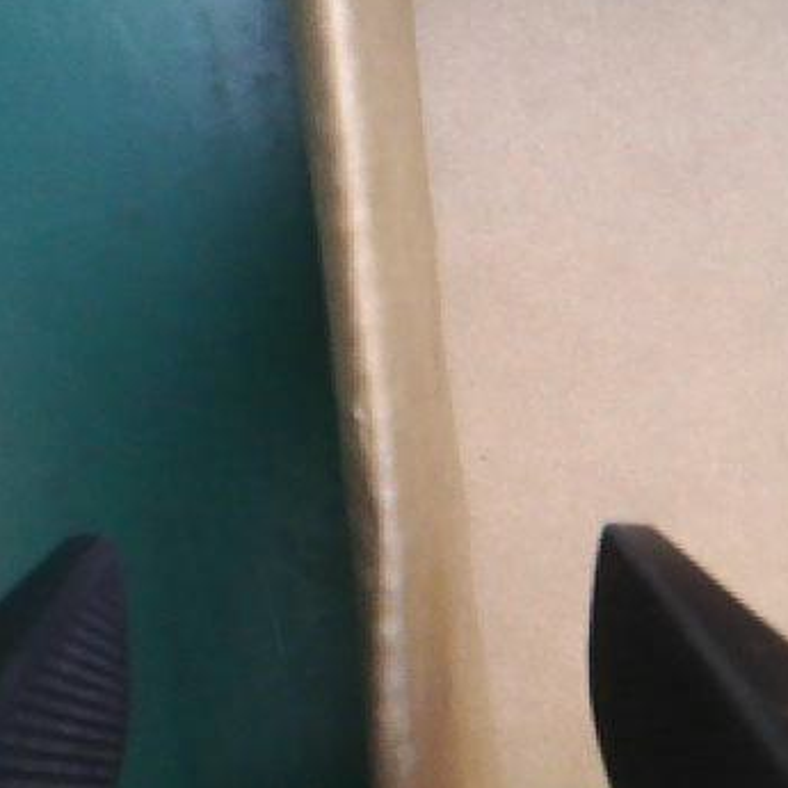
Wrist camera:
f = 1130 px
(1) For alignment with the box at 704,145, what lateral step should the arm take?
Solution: It's 2.5 in right.
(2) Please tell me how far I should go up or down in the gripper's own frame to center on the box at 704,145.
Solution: Go 1.1 in up.
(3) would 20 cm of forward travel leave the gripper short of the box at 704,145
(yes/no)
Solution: no
